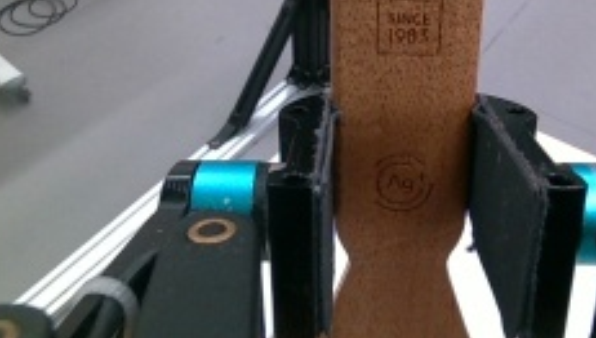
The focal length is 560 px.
farther object (the point at (x=119, y=70) | the point at (x=566, y=277))	point at (x=119, y=70)
which farther the handle at (x=408, y=24) vs the point at (x=119, y=197)	point at (x=119, y=197)
the point at (x=367, y=171)–the point at (x=290, y=91) distance (mm)	1450
the point at (x=119, y=70) distance from the handle at (x=408, y=24) (mm)	1672
Euclidean the point at (x=566, y=277)–the point at (x=119, y=197) (mm)	1346
